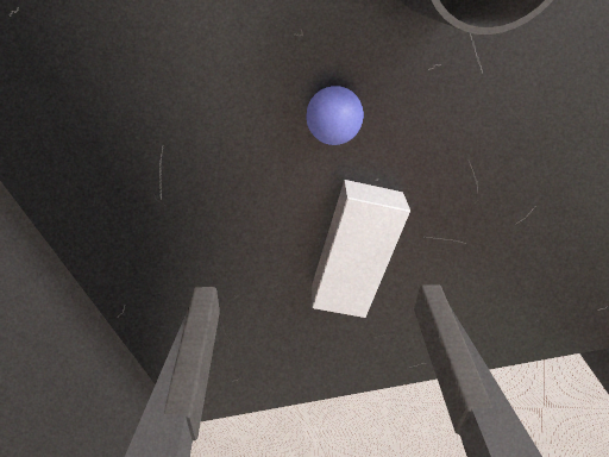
Report the depth value at the block at (358, 248).
A) 126 centimetres
B) 52 centimetres
C) 33 centimetres
D) 81 centimetres

C)

Find the distance between the ball at (334, 116) and the camera.
A) 40 centimetres
B) 27 centimetres

B)

Which is nearer to the camera, would you say: the spot at pixel (195, 233) or the spot at pixel (463, 49)?
A) the spot at pixel (195, 233)
B) the spot at pixel (463, 49)

B)

Report the depth value at the spot at pixel (384, 175).
A) 70 centimetres
B) 33 centimetres
C) 145 centimetres
D) 16 centimetres

B)

